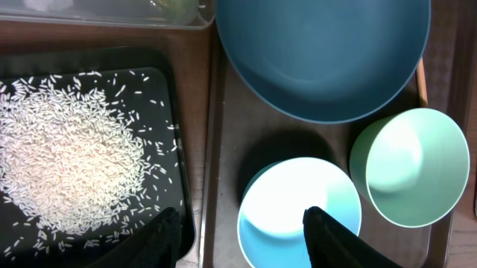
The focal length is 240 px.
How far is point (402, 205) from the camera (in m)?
0.26
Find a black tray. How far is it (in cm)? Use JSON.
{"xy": [108, 60], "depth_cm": 22.3}
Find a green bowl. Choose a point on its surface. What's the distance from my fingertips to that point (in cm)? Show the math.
Where the fingertips would meet: at (237, 220), depth ~ 9.5 cm
Green bowl: at (410, 159), depth ~ 28.2 cm
Forward = object depth - fingertip depth = 28.2 - 9.5 = 18.7 cm
Right of the fingertips ~ 20.0 cm
Down from the fingertips ~ -0.4 cm
Total distance = sqrt(forward**2 + right**2 + down**2) = sqrt(18.7**2 + 20.0**2 + (-0.4)**2) = 27.4 cm
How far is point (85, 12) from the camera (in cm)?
21.3
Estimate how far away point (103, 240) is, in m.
0.23
